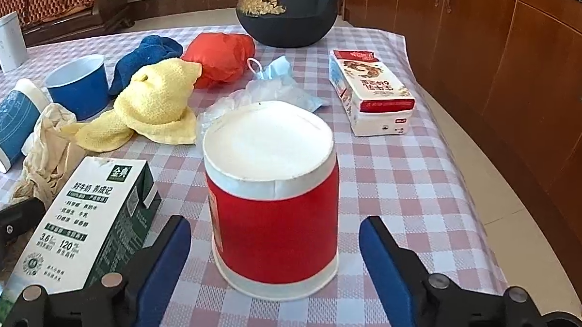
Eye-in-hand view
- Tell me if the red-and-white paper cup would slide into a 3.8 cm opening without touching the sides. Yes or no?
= no
